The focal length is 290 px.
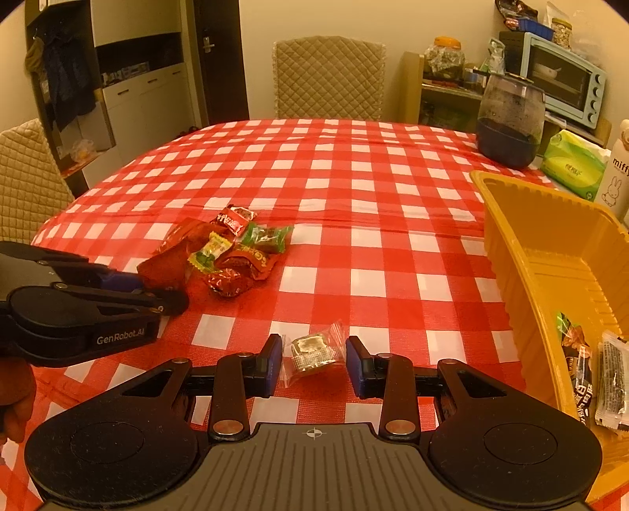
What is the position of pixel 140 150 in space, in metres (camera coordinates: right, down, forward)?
(-1.463, -1.025, 2.033)

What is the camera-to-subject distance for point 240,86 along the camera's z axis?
2531 millimetres

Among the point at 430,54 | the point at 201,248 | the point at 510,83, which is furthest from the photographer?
the point at 430,54

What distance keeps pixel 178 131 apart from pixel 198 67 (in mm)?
768

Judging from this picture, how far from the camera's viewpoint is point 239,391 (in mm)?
72

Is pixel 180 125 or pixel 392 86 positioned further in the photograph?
pixel 180 125

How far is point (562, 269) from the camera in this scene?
0.231m

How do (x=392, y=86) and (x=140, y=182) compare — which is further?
(x=392, y=86)

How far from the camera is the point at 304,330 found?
0.202m

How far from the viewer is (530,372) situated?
14.3 centimetres

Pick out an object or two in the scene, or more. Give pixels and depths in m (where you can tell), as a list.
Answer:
- dark glass jar (509,121)
- orange ribbed tray (511,243): 0.163 m
- small clear-wrapped candy (314,352)

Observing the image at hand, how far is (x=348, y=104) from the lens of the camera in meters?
1.011

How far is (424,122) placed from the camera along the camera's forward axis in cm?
106.8

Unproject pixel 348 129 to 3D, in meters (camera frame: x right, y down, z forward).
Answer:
(0.066, -0.267, 0.508)

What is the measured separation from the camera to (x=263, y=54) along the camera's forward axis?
1.083 metres

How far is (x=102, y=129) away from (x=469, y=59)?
236.5 cm

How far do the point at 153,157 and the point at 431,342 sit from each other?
541 millimetres

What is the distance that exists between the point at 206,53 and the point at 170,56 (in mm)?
409
